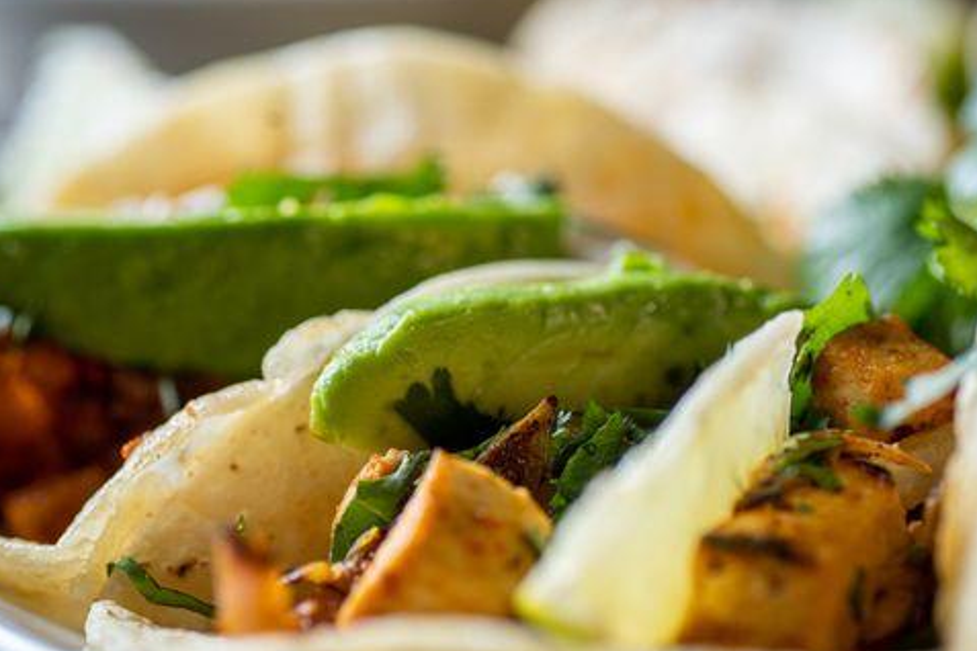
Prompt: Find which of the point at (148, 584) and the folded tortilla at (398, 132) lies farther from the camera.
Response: folded tortilla at (398, 132)

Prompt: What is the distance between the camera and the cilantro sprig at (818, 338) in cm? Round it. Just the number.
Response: 32

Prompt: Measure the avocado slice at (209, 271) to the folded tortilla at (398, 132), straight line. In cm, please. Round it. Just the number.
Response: 8

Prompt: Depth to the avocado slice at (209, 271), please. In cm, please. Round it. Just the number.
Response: 37

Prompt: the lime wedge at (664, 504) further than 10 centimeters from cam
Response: yes

